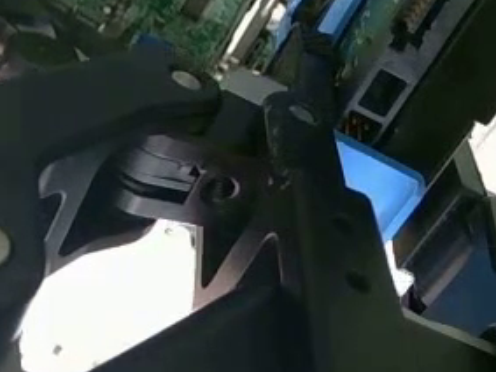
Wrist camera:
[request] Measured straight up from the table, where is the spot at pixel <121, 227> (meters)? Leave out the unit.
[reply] 0.392
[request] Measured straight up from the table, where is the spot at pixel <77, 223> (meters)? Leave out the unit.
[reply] 0.397
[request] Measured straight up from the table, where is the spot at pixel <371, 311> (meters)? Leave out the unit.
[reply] 0.415
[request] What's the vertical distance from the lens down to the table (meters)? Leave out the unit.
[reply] 0.475
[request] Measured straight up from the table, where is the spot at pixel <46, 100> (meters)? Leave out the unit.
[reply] 0.396
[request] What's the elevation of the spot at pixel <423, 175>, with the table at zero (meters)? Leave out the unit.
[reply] 0.365
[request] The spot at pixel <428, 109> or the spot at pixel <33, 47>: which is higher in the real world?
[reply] spot at pixel <428, 109>
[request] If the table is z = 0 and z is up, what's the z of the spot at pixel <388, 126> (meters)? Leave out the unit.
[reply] 0.361
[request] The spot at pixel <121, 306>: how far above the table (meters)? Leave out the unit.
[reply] 0.000
